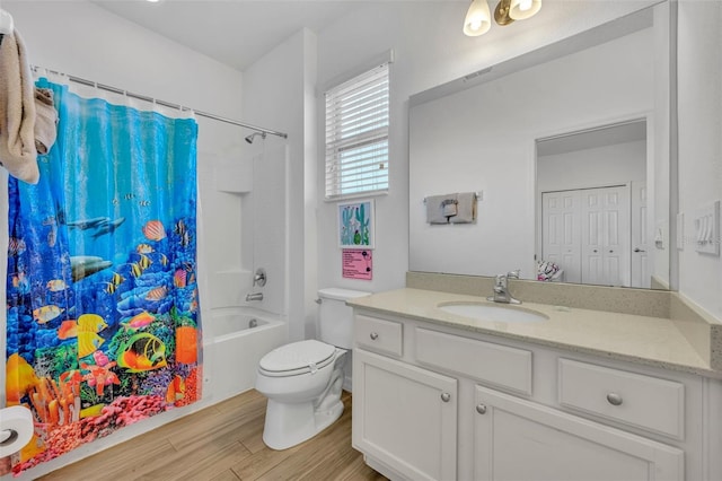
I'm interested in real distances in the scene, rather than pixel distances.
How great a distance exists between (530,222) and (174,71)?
2.86 meters

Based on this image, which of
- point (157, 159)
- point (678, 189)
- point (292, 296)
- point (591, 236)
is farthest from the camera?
point (292, 296)

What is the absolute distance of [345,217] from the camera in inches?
83.9

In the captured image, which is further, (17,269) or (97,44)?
(97,44)

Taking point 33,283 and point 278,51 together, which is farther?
point 278,51

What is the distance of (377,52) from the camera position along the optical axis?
1.97 metres

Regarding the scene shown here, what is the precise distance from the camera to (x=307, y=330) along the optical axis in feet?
7.43

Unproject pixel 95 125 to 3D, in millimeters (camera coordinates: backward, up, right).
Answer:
(-1581, 604, -1402)

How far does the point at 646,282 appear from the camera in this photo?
1156mm

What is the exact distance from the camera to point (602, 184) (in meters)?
1.23

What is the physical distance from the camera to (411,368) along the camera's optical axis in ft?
4.02

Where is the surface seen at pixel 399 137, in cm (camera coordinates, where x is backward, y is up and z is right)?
(-185, 64, 24)

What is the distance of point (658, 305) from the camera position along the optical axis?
43.5 inches

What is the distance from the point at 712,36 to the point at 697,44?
6.3 inches

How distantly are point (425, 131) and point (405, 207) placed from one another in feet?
1.48

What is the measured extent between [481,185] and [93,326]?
212 centimetres

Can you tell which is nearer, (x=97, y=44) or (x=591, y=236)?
(x=591, y=236)

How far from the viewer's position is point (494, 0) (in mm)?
1503

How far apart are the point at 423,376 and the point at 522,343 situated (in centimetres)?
41

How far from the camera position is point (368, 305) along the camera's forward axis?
1.36 m

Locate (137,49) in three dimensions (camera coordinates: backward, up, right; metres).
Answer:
(-2.25, 1.43, -1.68)

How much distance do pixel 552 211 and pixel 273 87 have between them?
2329mm

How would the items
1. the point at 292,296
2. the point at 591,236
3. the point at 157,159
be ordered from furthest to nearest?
the point at 292,296
the point at 157,159
the point at 591,236
